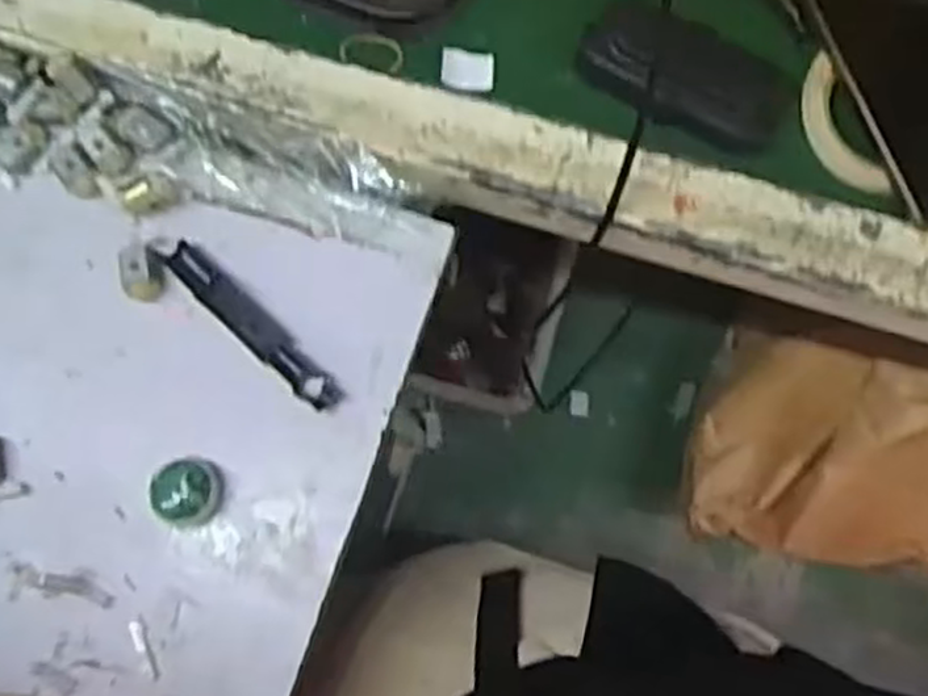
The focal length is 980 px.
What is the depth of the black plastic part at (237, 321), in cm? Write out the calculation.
Opposite edges: (173, 248), (337, 405)
Actual size ≈ 12.1 cm
Size in pixels = √((337 − 173)² + (405 − 248)²) = 227 px
Distance = focal length × actual size / size in pixels = 980 × 12.1 / 227 = 52.2 cm
